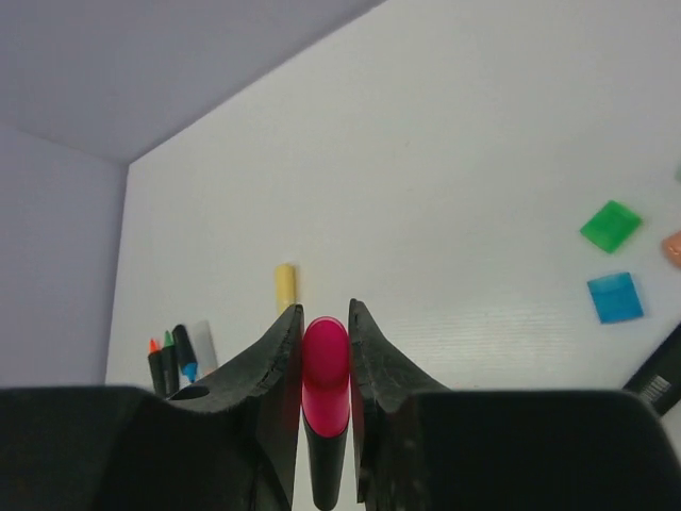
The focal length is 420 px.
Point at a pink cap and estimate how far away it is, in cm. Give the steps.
Position in the image: (325, 340)
Opposite edges: (326, 316), (326, 437)
Span in pixels = 437 - 316 = 121 px
Real span ≈ 3.9 cm
Depth = focal length × real span / span in pixels = 420 × 3.9 / 121 = 13.5 cm
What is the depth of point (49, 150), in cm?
76.4
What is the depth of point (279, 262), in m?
0.513
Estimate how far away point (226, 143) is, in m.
0.642
